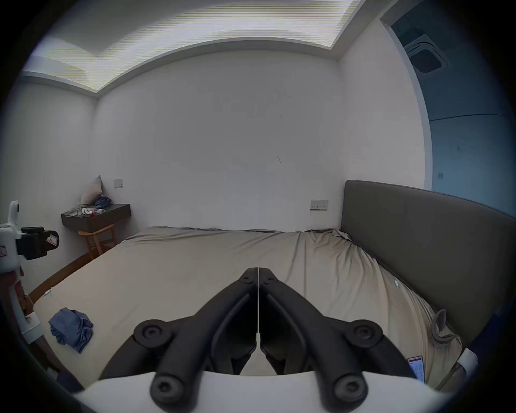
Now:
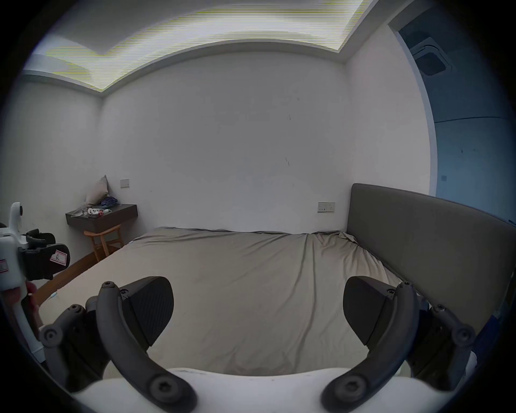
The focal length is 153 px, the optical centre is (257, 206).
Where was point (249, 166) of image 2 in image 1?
[240, 164]
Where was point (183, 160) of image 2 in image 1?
[175, 158]
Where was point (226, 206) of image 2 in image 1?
[217, 205]
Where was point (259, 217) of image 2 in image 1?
[251, 215]
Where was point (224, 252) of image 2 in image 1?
[215, 250]
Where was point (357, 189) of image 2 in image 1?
[351, 186]
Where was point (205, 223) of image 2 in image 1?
[197, 221]
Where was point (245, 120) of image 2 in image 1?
[236, 118]
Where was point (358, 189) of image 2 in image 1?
[351, 186]
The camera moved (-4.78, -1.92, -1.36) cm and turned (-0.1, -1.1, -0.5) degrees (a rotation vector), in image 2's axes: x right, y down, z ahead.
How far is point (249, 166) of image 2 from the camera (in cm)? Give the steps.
Match in image 1: (240, 164)
Lens distortion: small
Corrected for the turn = (240, 164) rotated by (0.1, 1.1, 0.5) degrees = (243, 164)
Shift in x = 243 − 249 = -6 px, too small to triangulate
Depth ≈ 127.9 cm
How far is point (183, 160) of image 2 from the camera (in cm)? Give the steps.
Match in image 1: (175, 158)
Lens distortion: too large to triangulate
Depth ≈ 126.9 cm
